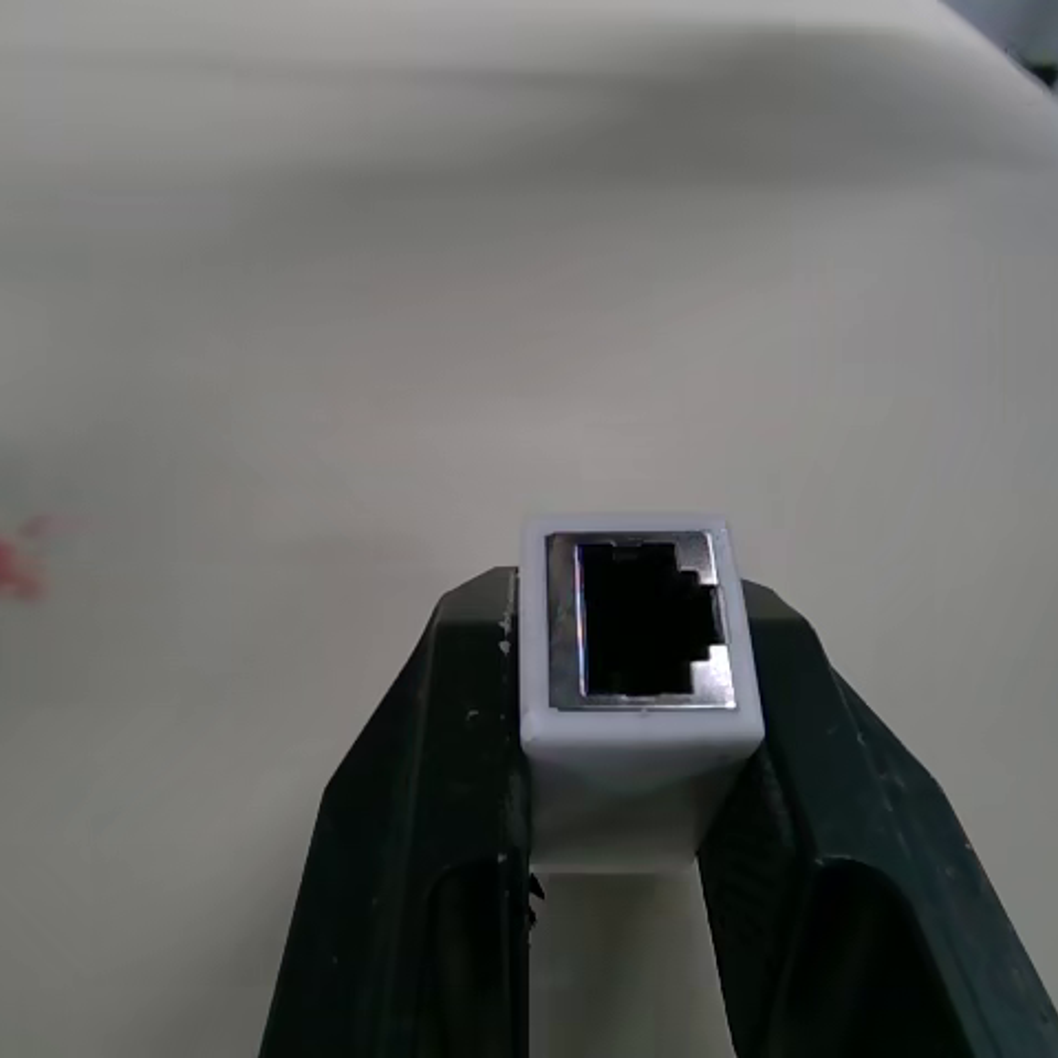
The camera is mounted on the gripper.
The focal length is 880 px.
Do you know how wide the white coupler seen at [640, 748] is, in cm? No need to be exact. Roughly 2 cm
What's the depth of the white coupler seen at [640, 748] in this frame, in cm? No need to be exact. Roughly 7 cm
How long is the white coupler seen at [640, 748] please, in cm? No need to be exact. Roughly 3 cm
